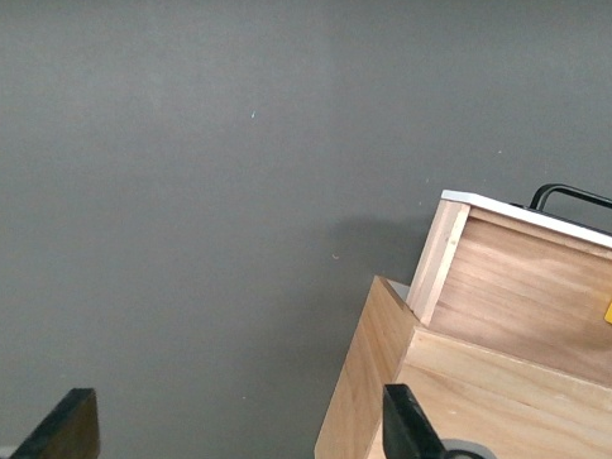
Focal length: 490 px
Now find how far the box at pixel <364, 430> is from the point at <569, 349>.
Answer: around 23 centimeters
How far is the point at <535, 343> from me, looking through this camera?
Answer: around 51 centimeters
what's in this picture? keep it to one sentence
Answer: a light wooden box-like piece with an open drawer or lid and a black handle sits at the lower right on a plain grey surface, with dark gripper fingers poking in at the bottom.
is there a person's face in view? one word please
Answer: no
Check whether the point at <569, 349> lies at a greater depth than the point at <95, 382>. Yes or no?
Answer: no
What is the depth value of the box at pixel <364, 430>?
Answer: around 47 centimeters
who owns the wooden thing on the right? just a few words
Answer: can't tell from the photo
